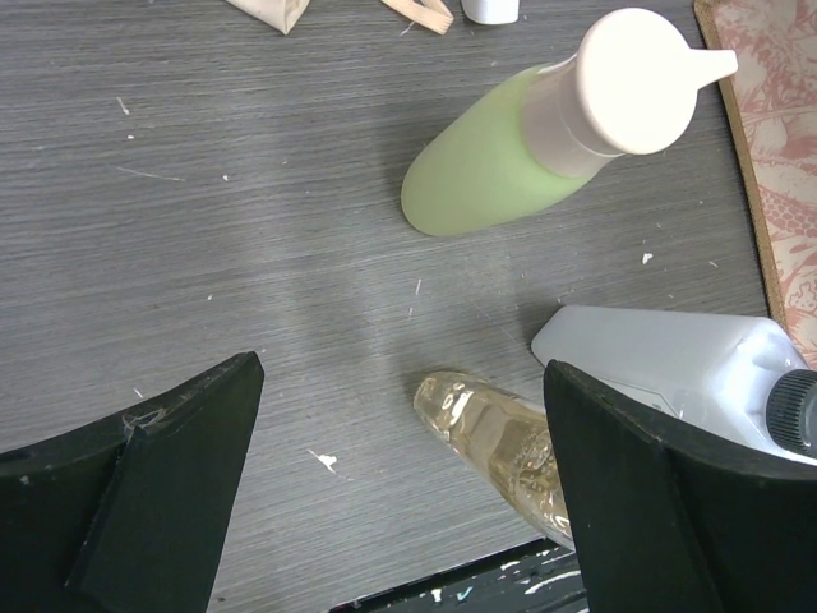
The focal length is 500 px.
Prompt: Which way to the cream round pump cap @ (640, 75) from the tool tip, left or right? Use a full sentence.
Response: Relative to the gripper, the cream round pump cap @ (640, 75) is on the right.

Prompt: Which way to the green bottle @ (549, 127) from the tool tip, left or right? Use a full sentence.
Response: From the hand's current position, the green bottle @ (549, 127) is to the right.

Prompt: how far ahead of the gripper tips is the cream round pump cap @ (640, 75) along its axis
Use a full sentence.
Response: The cream round pump cap @ (640, 75) lies ahead of the gripper tips, along the gripper axis, by 8.3 cm.

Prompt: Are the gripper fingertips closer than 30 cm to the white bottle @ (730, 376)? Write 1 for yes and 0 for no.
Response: 1

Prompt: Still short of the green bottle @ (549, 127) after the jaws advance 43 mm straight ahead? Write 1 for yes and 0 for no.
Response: 1

